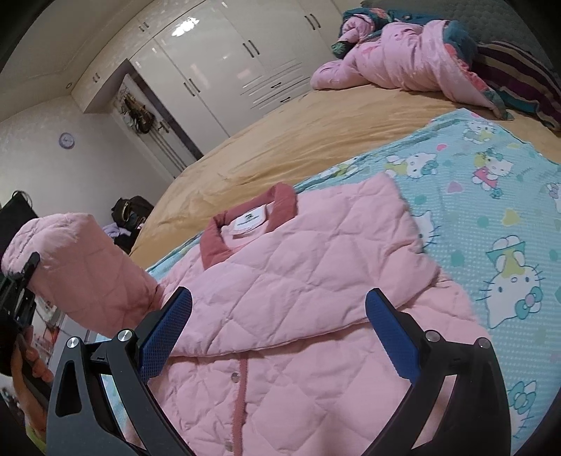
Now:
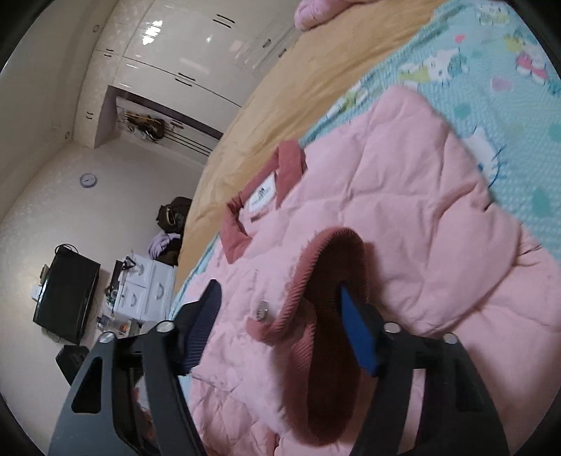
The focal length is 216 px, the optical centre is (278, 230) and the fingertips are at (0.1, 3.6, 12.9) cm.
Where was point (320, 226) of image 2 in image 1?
[310, 247]
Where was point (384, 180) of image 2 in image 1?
[362, 229]
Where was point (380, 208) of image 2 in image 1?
[356, 244]
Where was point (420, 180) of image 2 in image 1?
[382, 233]
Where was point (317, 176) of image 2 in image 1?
[315, 216]
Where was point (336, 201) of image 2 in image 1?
[326, 234]
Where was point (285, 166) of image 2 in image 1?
[280, 202]
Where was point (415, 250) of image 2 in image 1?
[373, 270]
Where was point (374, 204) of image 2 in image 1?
[352, 241]
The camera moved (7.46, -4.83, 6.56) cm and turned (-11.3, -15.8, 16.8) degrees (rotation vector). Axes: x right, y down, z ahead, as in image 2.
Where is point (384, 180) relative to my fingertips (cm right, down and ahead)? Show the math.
Same point in image 1: (362, 229)
Lens distortion: too large to triangulate
Estimated depth ≈ 13.9 cm
Right of the camera ≈ 7.6 cm
Down from the camera ≈ -3.6 cm
From the fingertips = (right, down, depth) - fingertips = (7.6, -3.6, 13.9) - (0.1, 3.6, 12.9) = (7.5, -7.2, 1.0) cm
If I closed now, would that point be between the fingertips? no
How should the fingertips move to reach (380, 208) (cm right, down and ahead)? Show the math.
Same point in image 1: (356, 244)
Lens distortion: small
Corrected for the turn = (356, 244) rotated by (11.3, 15.8, -16.8) degrees = (429, 163)
Disparity in x = 429 - 380 = 49 px
Pixels from centre = 429 - 278 = 151 px
Depth = (focal length · move right - pixels from centre · move ahead) / disparity = (216 · 7.46 - 151 · 6.56) / 49 = (1611.36 - 990.56) / 49 = 620.8 / 49 = 12.7 cm
Right of the camera ≈ 6.6 cm
Down from the camera ≈ -1.4 cm
From the fingertips = (right, down, depth) - fingertips = (6.6, -1.4, 12.7) - (0.1, 3.6, 12.9) = (6.5, -5.0, -0.2) cm
If I closed now, would that point be between the fingertips? no
